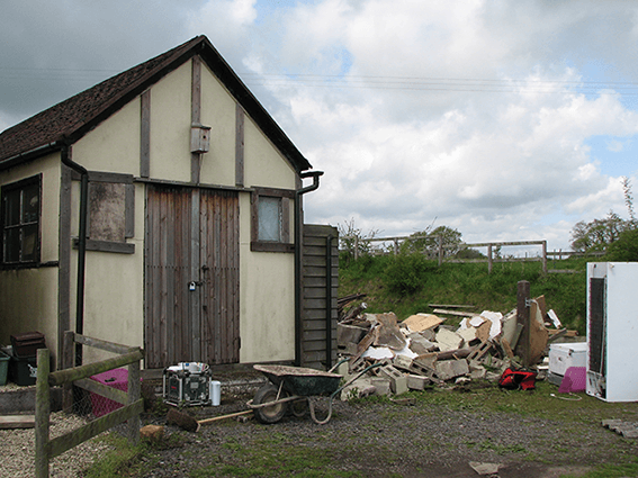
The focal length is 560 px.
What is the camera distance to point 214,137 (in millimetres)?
9112

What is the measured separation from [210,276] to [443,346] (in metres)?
6.41

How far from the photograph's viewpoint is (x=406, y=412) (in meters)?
8.33

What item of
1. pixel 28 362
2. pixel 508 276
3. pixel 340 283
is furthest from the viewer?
pixel 340 283

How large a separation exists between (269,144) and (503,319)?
7289 mm

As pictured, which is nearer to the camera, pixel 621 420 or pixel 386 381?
pixel 621 420

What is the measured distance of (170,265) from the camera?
28.4ft

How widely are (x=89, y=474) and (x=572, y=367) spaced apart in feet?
28.0

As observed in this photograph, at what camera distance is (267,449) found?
6.06m

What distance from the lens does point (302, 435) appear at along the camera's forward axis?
6754 millimetres

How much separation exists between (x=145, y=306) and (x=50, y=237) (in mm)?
1630

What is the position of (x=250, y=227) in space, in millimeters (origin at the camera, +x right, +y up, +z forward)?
(-1142, 187, 9409)

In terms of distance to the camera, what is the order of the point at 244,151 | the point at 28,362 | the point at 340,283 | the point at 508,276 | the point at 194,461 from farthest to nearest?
the point at 340,283
the point at 508,276
the point at 244,151
the point at 28,362
the point at 194,461

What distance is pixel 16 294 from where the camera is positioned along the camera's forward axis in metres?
8.66

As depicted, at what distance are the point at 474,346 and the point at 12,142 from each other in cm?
1019

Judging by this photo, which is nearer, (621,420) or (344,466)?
(344,466)

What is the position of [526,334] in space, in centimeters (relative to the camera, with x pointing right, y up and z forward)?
(448, -207, 1213)

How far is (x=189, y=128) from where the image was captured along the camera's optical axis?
8868 millimetres

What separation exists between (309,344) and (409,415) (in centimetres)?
238

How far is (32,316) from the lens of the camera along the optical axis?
27.0ft

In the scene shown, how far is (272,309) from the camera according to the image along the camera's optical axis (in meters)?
9.54

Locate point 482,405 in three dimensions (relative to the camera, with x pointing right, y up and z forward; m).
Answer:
(2.61, -2.67, 8.98)

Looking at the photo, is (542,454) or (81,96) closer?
(542,454)
